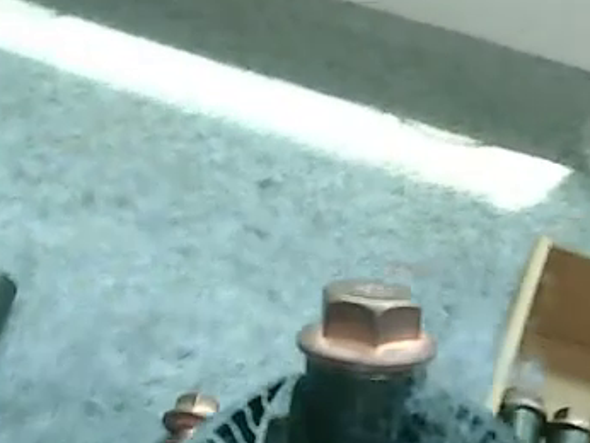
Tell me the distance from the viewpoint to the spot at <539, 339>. About 30.5 centimetres.
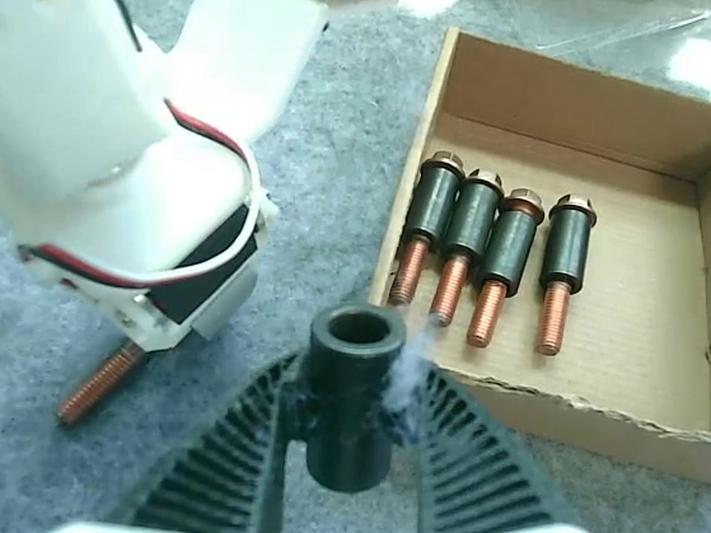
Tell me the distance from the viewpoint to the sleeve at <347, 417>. About 10.4 centimetres.
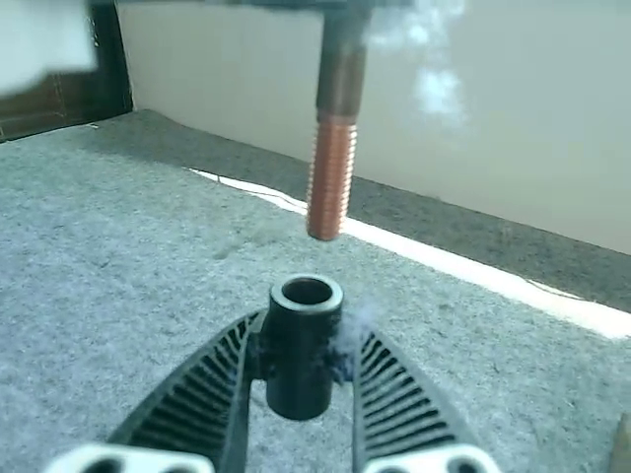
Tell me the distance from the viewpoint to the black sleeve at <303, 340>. About 10.4 centimetres.
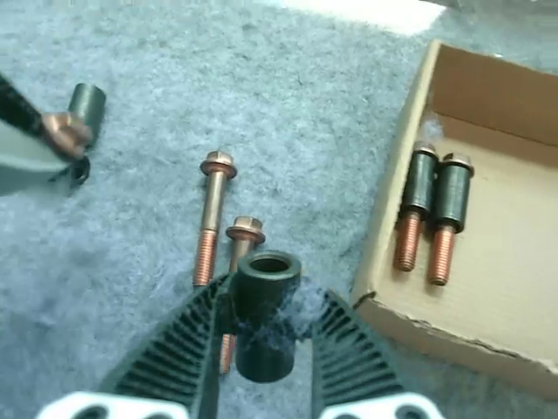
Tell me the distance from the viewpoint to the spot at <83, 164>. About 21.7 centimetres.
